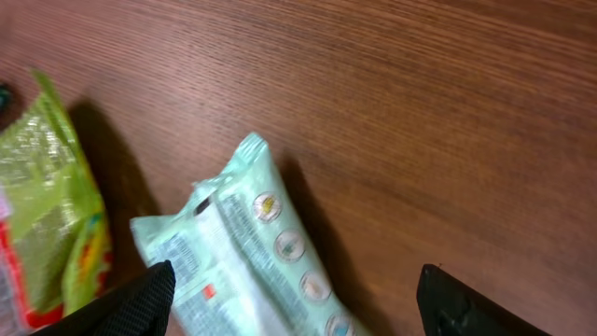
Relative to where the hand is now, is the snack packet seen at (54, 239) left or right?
Left
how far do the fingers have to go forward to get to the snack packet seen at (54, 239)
5.5 cm
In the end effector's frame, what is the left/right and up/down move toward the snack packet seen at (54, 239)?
Left 12.7 cm, down 2.9 cm
